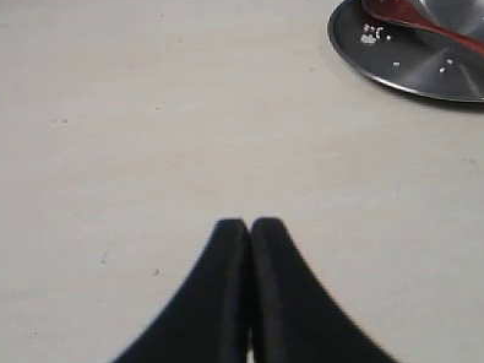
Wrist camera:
lateral delta fingertips to the spoon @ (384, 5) Answer: Right: 12.3 centimetres
What's the left-right separation from the fingertips to the plate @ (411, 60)? Answer: Right: 13.1 centimetres
Suppose you drive the end effector forward by 80 centimetres. Would you still come up short of the spoon? Answer: No
